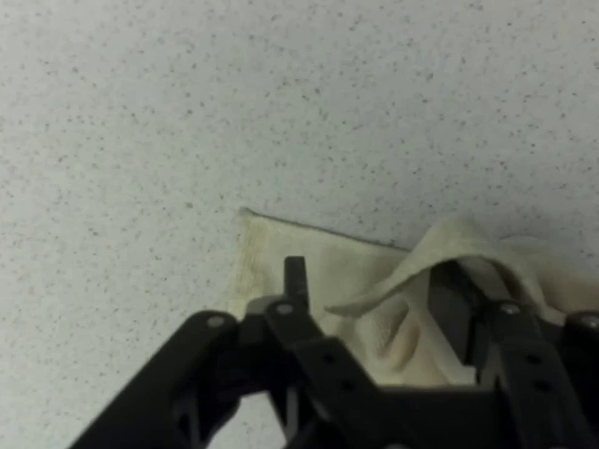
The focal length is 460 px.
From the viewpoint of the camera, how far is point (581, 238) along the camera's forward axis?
23.4 cm

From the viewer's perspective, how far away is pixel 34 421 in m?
0.255

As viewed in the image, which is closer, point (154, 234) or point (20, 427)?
point (154, 234)

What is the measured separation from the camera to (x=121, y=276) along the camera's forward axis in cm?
22.8

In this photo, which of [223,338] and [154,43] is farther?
[154,43]

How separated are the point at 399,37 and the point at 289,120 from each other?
2.29 inches

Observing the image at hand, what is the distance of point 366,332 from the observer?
230 mm

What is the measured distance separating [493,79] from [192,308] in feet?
0.591

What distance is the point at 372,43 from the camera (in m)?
0.197

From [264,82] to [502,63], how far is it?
0.341 feet

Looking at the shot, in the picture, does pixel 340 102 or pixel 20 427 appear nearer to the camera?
pixel 340 102

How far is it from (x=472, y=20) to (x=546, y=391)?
0.532 feet

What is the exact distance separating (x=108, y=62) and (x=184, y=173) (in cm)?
5.7

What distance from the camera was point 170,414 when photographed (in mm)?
86

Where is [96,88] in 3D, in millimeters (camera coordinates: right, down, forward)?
(-89, -60, 198)

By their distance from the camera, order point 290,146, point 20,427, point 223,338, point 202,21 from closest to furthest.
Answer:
point 223,338 < point 202,21 < point 290,146 < point 20,427

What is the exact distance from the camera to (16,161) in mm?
206

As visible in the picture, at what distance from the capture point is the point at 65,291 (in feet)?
0.752

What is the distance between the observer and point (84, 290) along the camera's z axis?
230 millimetres

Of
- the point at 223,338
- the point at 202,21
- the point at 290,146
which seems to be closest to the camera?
the point at 223,338

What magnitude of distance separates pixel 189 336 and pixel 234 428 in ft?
0.578

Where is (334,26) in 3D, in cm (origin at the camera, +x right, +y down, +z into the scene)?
(1.4, -8.4, 19.4)

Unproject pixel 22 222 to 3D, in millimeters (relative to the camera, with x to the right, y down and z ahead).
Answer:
(-134, -1, 216)
